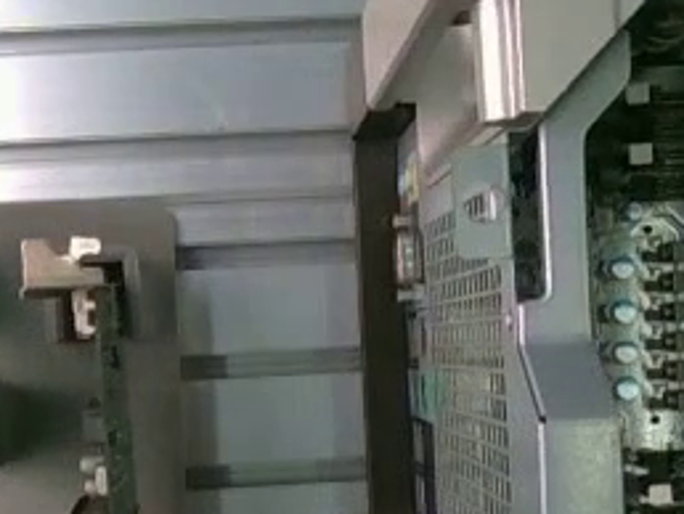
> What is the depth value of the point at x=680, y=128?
Roughly 37.4 cm from the viewpoint.
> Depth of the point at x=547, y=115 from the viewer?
23.2 cm or so.
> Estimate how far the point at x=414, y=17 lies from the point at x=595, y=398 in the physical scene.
Around 9.7 cm.
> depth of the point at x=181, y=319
Maybe 37.5 cm.
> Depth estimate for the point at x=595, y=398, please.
Approximately 21.7 cm.
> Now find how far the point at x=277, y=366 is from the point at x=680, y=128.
Around 16.2 cm.
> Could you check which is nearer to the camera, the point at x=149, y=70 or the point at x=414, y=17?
the point at x=414, y=17
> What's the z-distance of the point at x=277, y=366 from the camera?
Estimated at 37.6 cm.
